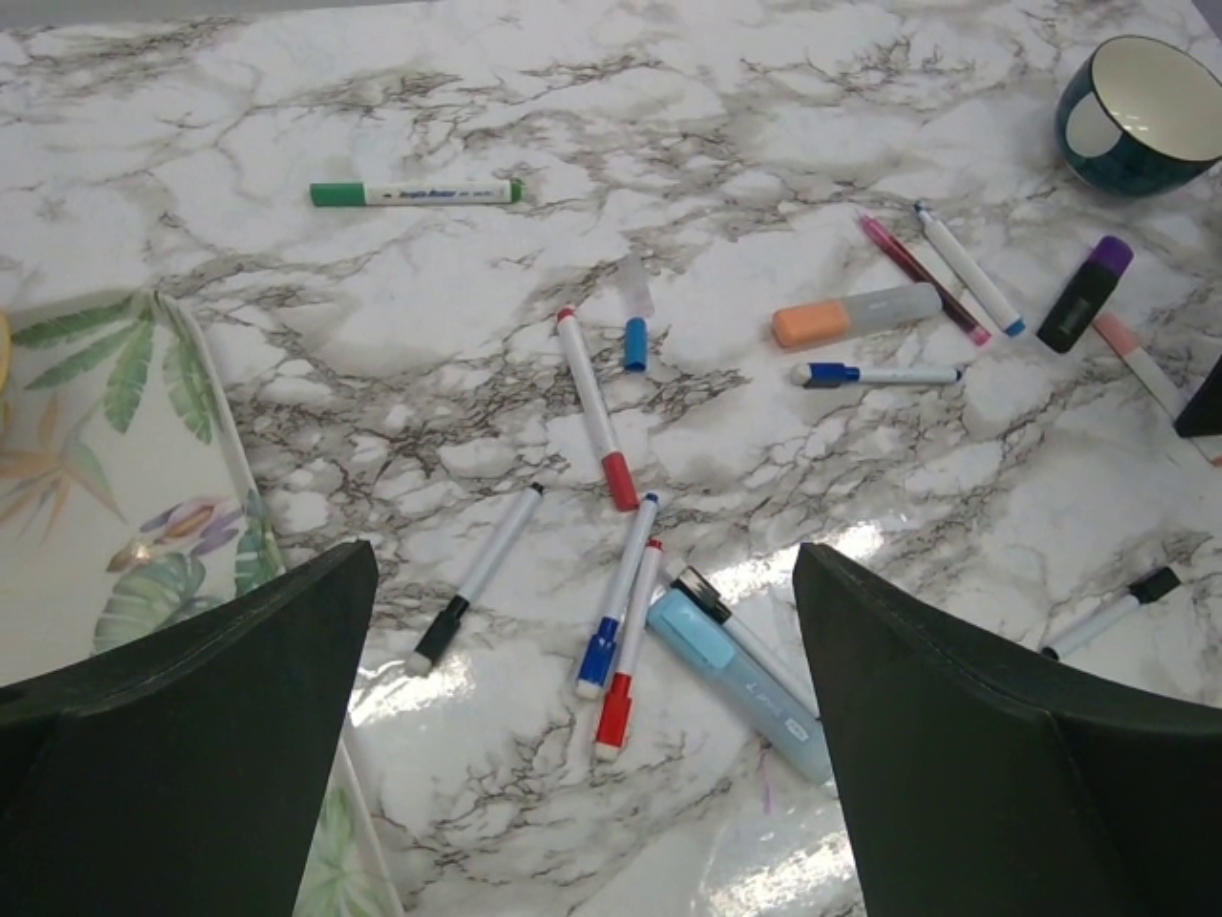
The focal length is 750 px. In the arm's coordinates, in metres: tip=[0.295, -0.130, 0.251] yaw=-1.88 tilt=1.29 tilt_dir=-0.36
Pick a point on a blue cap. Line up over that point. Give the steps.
Blue cap: at (596, 663)
Spot straight below the gripper: (524, 697)
Gap right in the image: about 0.033 m
Gap up in the image: about 0.015 m
Image right, in the arm's axes = (cos(yaw), sin(yaw)) = (cos(-1.88), sin(-1.88)) = (-0.304, -0.953)
Image up, in the arm's axes = (-sin(yaw), cos(yaw)) = (0.953, -0.304)
Move = gap right * image right + gap up * image up = 0.033 * (-0.304, -0.953) + 0.015 * (0.953, -0.304) = (0.004, -0.036) m
New position = tip + move = (0.295, -0.130) + (0.004, -0.036) = (0.299, -0.166) m
Length of the move = sqrt(0.004^2 + (-0.036)^2) = 0.036 m
Lined up before the move (within 0.02 m)? 0.036 >= 0.02, so no
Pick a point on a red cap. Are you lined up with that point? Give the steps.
Red cap: at (617, 472)
Spot straight below the gripper: (524, 697)
Gap right in the image: about 0.044 m
Gap up in the image: about 0.116 m
Image right, in the arm's axes = (cos(yaw), sin(yaw)) = (cos(-1.88), sin(-1.88)) = (-0.304, -0.953)
Image up, in the arm's axes = (-sin(yaw), cos(yaw)) = (0.953, -0.304)
Move = gap right * image right + gap up * image up = 0.044 * (-0.304, -0.953) + 0.116 * (0.953, -0.304) = (0.097, -0.077) m
New position = tip + move = (0.295, -0.130) + (0.097, -0.077) = (0.392, -0.207) m
Length of the move = sqrt(0.097^2 + (-0.077)^2) = 0.124 m
Lined up (within 0.02 m)? 0.124 >= 0.02, so no
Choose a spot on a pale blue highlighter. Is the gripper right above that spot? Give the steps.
Pale blue highlighter: at (684, 629)
Spot straight below the gripper: (524, 697)
Gap right in the image: about 0.076 m
Gap up in the image: about 0.032 m
Image right, in the arm's axes = (cos(yaw), sin(yaw)) = (cos(-1.88), sin(-1.88)) = (-0.304, -0.953)
Image up, in the arm's axes = (-sin(yaw), cos(yaw)) = (0.953, -0.304)
Move = gap right * image right + gap up * image up = 0.076 * (-0.304, -0.953) + 0.032 * (0.953, -0.304) = (0.007, -0.082) m
New position = tip + move = (0.295, -0.130) + (0.007, -0.082) = (0.302, -0.212) m
Length of the move = sqrt(0.007^2 + (-0.082)^2) = 0.082 m
Lined up (within 0.02 m)? 0.082 >= 0.02, so no
